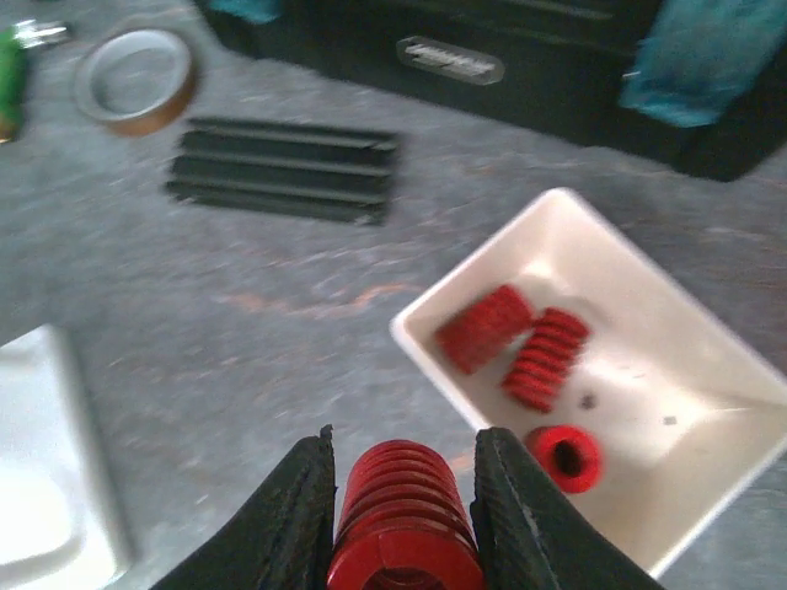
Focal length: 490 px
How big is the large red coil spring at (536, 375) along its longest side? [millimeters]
53 millimeters.

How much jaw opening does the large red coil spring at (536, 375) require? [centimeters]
2.5 centimeters.

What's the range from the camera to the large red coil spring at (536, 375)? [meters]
0.252 meters.

